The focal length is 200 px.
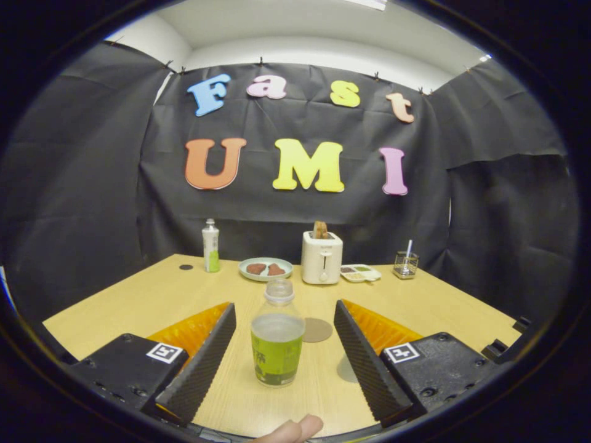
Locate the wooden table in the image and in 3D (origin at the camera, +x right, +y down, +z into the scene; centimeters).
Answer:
(147, 301), at (-35.5, 22.1, 33.7)

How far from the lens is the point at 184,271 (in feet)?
2.000

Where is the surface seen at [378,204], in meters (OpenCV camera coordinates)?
(0.429, -0.101, 0.954)

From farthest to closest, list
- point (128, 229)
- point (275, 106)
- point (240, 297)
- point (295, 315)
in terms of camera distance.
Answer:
point (275, 106) → point (128, 229) → point (240, 297) → point (295, 315)

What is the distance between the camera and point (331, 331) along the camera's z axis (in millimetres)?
354

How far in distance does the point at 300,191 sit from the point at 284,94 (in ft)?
2.187

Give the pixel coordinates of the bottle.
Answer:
(277, 334)

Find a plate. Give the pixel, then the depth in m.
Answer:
(265, 269), 0.727 m

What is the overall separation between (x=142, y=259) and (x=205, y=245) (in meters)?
0.483

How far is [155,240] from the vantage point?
808mm

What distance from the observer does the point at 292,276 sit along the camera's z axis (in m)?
0.699

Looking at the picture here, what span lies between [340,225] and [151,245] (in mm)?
956

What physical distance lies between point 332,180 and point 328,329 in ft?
2.508

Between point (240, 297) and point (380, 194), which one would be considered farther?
point (380, 194)

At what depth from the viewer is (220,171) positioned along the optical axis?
872mm

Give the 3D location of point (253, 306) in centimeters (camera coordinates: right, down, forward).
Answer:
(-10.4, 24.3, 44.4)

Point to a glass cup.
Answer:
(406,264)

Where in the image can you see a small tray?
(360,272)

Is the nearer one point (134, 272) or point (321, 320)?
point (321, 320)

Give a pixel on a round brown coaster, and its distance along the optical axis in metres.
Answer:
(317,330), 0.356 metres

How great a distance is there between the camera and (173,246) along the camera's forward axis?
2.786 feet

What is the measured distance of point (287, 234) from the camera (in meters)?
0.909

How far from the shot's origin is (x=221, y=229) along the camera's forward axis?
873 mm
